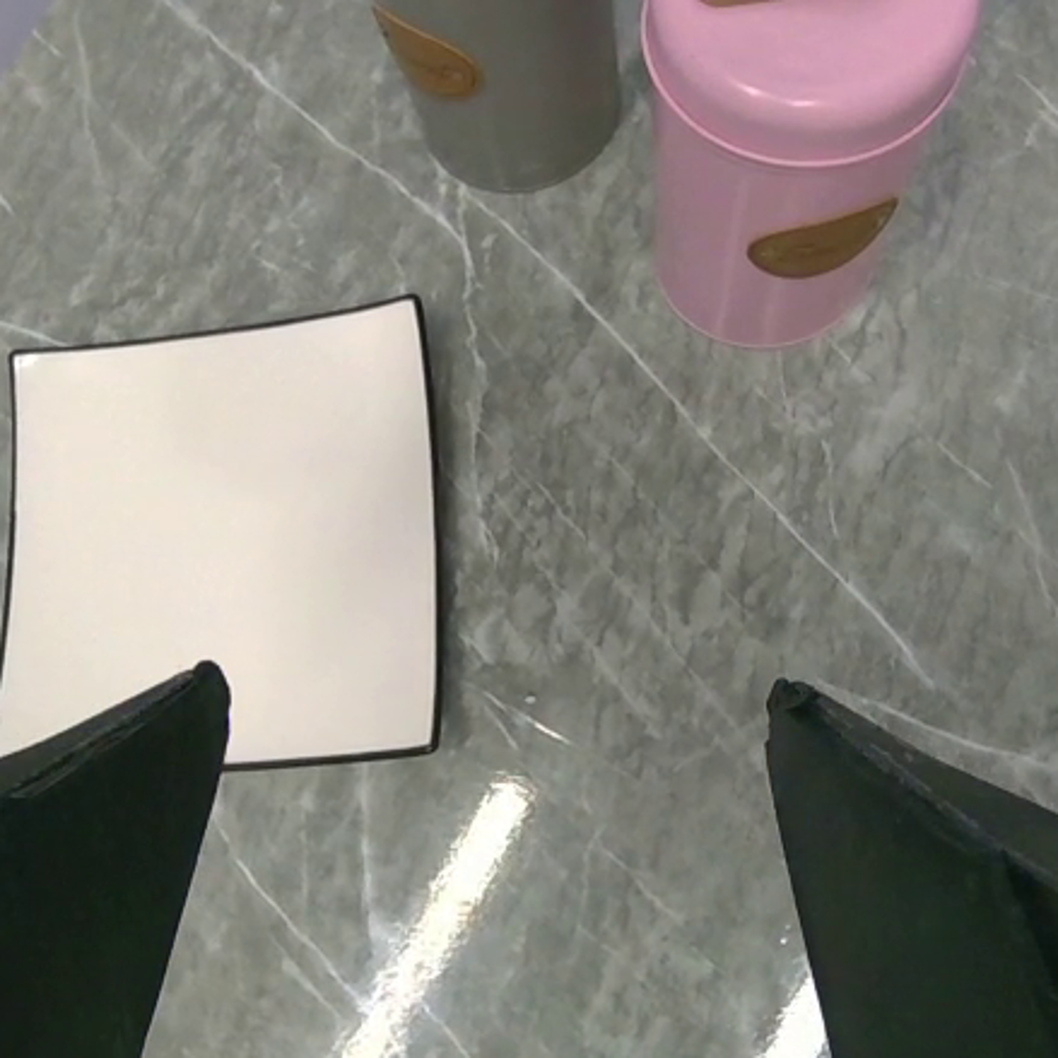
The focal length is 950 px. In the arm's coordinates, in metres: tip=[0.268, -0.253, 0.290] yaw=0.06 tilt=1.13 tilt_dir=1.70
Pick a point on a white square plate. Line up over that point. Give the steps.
White square plate: pixel (227, 488)
Spot straight below the gripper: (603, 777)
Gap right in the picture ≈ -0.178 m
Gap up in the picture ≈ 0.133 m
Picture right, in the arm's axes = (cos(yaw), sin(yaw)) = (cos(0.06), sin(0.06)) = (0.998, 0.060)
Picture up, in the arm's axes = (-sin(yaw), cos(yaw)) = (-0.060, 0.998)
Move = gap right * picture right + gap up * picture up = -0.178 * (0.998, 0.060) + 0.133 * (-0.060, 0.998) = (-0.186, 0.122) m
Goal = tip + move = (0.268, -0.253) + (-0.186, 0.122) = (0.082, -0.131) m
Distance to move = sqrt((-0.186)^2 + 0.122^2) = 0.222 m
Lined up before the move (within 0.02 m)? 0.222 >= 0.02, so no
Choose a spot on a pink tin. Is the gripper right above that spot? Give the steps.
Pink tin: pixel (794, 109)
Spot straight below the gripper: (603, 777)
Gap right in the picture ≈ 0.070 m
Gap up in the picture ≈ 0.196 m
Picture right, in the arm's axes = (cos(yaw), sin(yaw)) = (cos(0.06), sin(0.06)) = (0.998, 0.060)
Picture up, in the arm's axes = (-sin(yaw), cos(yaw)) = (-0.060, 0.998)
Move = gap right * picture right + gap up * picture up = 0.070 * (0.998, 0.060) + 0.196 * (-0.060, 0.998) = (0.058, 0.200) m
Goal = tip + move = (0.268, -0.253) + (0.058, 0.200) = (0.326, -0.053) m
Distance to move = sqrt(0.058^2 + 0.200^2) = 0.208 m
Lined up (within 0.02 m)? 0.208 >= 0.02, so no
